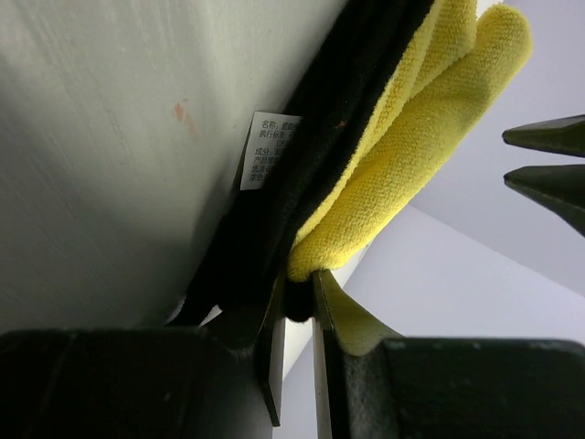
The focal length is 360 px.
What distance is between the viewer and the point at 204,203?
0.277 feet

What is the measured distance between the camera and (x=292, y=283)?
134mm

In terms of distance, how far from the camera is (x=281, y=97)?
9.0 cm

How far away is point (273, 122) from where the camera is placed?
0.091 m

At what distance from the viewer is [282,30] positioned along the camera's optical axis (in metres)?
0.075

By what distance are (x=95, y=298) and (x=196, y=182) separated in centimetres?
3.0

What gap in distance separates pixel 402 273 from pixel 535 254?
30.7 centimetres

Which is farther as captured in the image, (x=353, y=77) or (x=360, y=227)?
(x=360, y=227)

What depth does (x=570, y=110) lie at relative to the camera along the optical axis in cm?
59.7

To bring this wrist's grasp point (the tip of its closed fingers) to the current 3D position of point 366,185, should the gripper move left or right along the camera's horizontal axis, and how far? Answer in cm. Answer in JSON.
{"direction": "right", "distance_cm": 2.5}

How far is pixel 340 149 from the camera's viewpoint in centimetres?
9.7

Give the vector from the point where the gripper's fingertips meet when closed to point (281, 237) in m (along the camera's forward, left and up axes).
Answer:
(-0.048, 0.004, 0.014)

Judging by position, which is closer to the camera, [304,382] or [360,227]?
[360,227]

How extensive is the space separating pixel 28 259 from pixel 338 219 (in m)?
0.093

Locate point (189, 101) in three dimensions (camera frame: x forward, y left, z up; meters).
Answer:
(0.062, 0.019, 0.021)

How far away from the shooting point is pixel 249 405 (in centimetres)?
6.2

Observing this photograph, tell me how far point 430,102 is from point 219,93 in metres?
0.090

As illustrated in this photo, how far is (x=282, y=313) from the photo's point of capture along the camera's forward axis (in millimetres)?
132

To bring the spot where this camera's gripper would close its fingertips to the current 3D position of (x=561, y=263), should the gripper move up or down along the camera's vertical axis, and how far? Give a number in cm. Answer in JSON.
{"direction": "down", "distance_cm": 6.9}

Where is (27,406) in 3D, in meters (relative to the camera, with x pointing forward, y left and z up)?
(0.030, 0.023, -0.015)

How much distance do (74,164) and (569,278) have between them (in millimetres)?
1012

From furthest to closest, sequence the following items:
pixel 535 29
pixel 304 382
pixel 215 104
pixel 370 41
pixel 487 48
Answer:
pixel 304 382 → pixel 535 29 → pixel 487 48 → pixel 370 41 → pixel 215 104

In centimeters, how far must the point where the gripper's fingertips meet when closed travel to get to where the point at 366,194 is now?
4.4

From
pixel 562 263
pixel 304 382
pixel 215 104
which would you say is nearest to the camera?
pixel 215 104

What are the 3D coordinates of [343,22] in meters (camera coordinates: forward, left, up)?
(0.097, -0.012, 0.055)

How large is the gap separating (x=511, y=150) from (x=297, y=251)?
726mm

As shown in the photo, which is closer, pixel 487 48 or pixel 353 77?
pixel 353 77
